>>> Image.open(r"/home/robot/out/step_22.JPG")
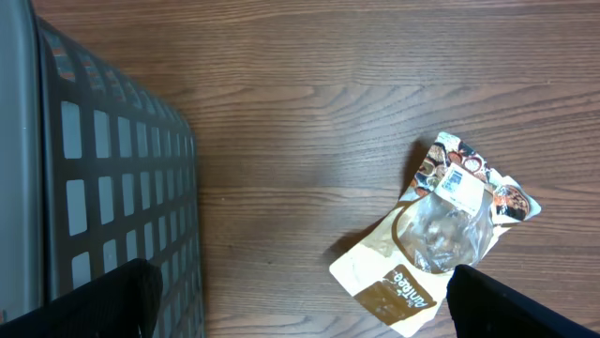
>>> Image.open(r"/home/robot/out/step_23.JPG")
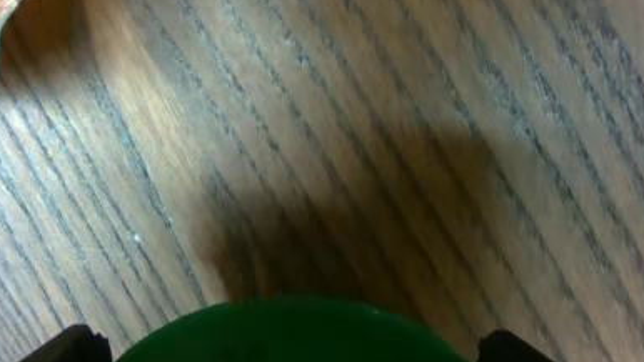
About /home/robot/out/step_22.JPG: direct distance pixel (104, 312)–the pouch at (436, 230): 13.3 inches.
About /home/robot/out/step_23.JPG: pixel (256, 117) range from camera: 4.3 inches.
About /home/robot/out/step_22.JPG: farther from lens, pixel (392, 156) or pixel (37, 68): Pixel (392, 156).
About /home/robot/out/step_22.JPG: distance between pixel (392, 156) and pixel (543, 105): 7.4 inches.
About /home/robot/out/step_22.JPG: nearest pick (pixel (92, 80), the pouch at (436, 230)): Pixel (92, 80).
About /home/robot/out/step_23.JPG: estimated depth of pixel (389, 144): 4.3 inches.
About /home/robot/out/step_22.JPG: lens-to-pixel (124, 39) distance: 14.9 inches.
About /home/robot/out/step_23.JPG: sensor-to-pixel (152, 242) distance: 4.7 inches.
